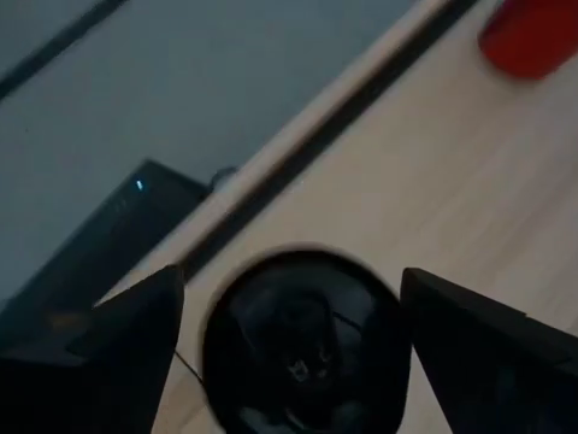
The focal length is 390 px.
(1) For the fingertips to meet the red can, what sideways, vertical and forward/back shift is required in centimeters? Number only. Use signs: + is left and up and forward.
Solution: [-16.3, 8.6, 17.8]
